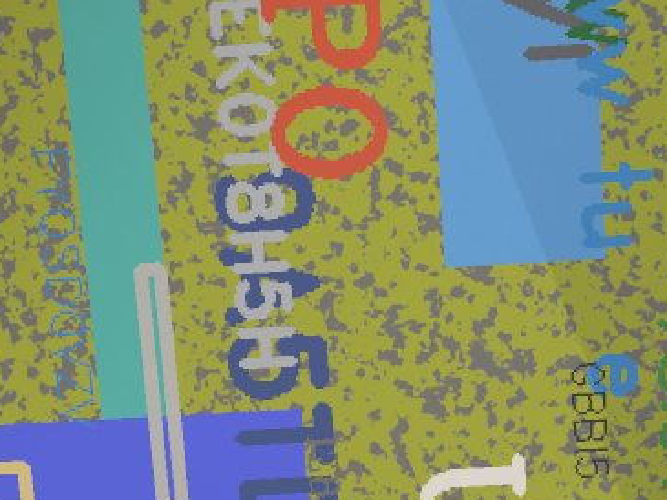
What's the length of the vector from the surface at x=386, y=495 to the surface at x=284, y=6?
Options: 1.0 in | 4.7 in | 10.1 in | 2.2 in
2.2 in
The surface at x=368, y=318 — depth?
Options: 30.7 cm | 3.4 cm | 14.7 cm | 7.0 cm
14.7 cm
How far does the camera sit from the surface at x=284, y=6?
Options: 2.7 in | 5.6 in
5.6 in
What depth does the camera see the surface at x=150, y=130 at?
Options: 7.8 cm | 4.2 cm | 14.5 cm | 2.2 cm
14.5 cm
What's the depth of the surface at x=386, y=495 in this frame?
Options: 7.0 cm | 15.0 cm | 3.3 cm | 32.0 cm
15.0 cm
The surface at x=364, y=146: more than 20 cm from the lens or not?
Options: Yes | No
No
